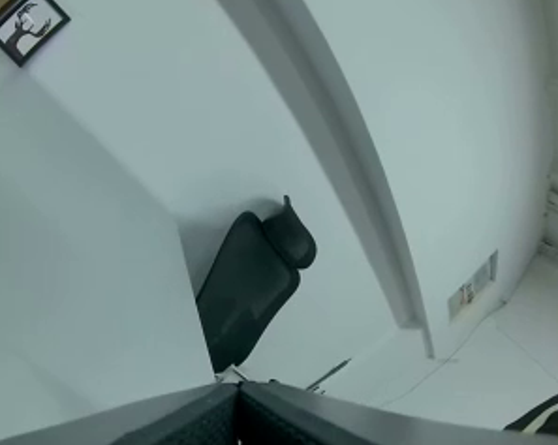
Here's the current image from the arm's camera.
| the spot at [160, 113] distance to camera | 0.80 meters |
| lens-to-spot at [284, 258] distance | 1.09 meters |
| the spot at [468, 419] distance from viewpoint | 1.69 meters |
| farthest of the spot at [248, 222] and the spot at [294, 325] | the spot at [294, 325] |
| the spot at [294, 348] z distance from camera | 1.50 meters |
| the spot at [333, 260] distance from lens | 1.33 meters |
